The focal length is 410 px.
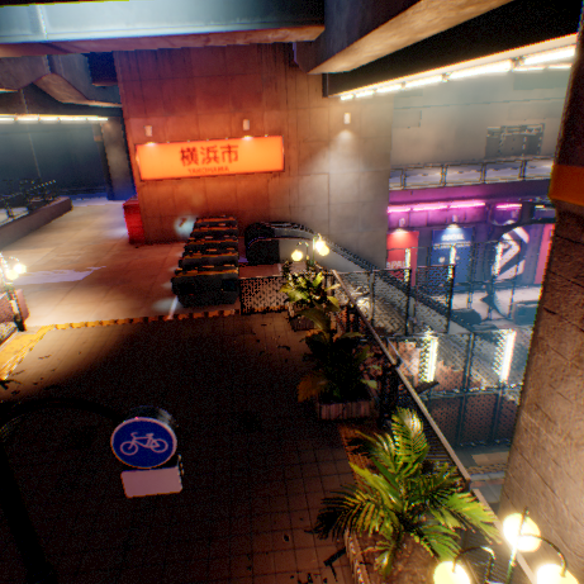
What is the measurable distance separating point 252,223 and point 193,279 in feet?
26.3

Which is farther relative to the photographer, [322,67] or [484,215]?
[484,215]

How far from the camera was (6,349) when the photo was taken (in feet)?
35.2

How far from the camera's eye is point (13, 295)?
11.7 meters

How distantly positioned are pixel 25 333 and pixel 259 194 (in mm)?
11711

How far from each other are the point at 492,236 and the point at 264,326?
18979 mm

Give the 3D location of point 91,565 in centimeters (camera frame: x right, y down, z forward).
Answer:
(-273, 368, 551)

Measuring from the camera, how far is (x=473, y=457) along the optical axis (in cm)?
1524

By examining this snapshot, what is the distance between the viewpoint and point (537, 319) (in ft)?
15.5

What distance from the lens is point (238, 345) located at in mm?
10637

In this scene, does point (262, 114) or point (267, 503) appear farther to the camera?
point (262, 114)

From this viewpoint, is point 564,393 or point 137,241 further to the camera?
point 137,241

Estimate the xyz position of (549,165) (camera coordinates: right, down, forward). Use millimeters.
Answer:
(24809, -12465, 40545)

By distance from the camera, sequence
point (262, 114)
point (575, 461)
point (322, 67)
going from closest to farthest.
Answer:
point (575, 461) < point (322, 67) < point (262, 114)

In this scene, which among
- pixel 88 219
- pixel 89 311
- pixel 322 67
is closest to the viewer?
pixel 322 67

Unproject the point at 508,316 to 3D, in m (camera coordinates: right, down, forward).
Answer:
(12.36, 1.28, 24.31)

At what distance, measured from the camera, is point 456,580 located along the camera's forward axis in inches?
142

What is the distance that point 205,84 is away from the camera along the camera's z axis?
17189 millimetres

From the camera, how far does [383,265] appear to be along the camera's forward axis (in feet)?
71.5

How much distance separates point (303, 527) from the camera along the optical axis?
6.02 m

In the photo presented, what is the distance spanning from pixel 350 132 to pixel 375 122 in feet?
4.11

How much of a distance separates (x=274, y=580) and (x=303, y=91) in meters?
17.9

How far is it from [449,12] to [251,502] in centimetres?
796
